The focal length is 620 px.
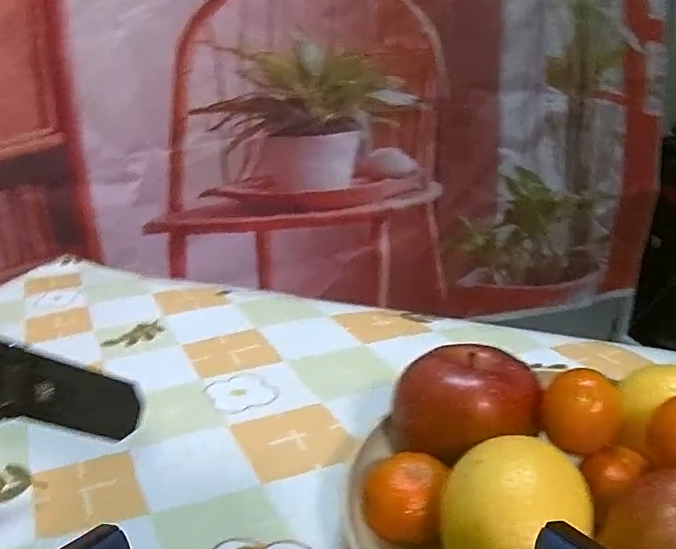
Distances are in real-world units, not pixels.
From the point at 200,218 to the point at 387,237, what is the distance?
0.975 ft

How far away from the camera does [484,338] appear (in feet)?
1.381

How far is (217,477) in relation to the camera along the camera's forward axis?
0.281 metres

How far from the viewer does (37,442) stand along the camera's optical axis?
1.010ft

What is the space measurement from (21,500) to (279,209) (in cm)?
67.9

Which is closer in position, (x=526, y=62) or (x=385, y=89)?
(x=385, y=89)

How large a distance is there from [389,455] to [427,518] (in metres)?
0.050

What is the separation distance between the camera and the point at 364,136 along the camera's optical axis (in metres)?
0.918

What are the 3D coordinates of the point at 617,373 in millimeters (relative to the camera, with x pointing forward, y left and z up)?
(370, -180, -58)

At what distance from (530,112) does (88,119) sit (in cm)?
70.1

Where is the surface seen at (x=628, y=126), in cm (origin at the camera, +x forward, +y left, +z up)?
(108.8, -55.1, 30.3)

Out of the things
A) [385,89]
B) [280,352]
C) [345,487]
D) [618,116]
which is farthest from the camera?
[618,116]

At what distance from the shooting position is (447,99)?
3.112ft

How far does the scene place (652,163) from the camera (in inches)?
44.59

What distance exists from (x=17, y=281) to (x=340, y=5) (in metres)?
0.572

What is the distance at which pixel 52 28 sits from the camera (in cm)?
70.0

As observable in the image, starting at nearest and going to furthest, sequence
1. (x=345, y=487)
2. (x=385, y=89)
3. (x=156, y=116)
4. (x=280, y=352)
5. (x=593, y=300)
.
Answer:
(x=345, y=487), (x=280, y=352), (x=156, y=116), (x=385, y=89), (x=593, y=300)

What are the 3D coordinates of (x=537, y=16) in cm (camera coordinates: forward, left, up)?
(95.4, -32.9, 44.8)

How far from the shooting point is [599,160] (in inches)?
43.04

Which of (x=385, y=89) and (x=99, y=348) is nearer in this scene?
(x=99, y=348)

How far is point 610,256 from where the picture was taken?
3.865 ft

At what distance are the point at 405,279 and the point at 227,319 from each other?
1.988 feet

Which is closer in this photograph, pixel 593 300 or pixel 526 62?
pixel 526 62
